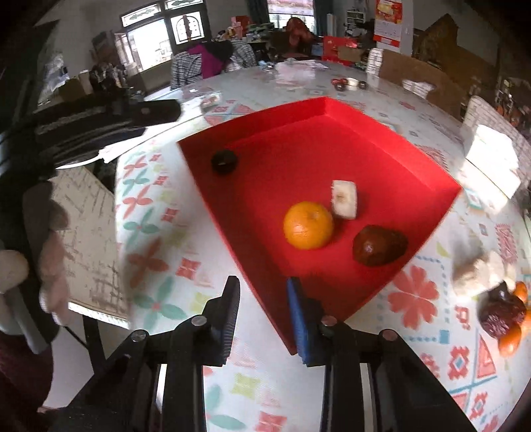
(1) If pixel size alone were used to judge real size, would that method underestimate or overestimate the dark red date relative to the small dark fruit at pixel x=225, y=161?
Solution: Overestimate
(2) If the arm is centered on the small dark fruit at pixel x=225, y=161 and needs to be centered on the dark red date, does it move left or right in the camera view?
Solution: Right
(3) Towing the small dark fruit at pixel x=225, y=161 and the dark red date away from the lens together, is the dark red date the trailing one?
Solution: Yes
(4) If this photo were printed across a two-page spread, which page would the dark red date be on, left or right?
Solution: Right
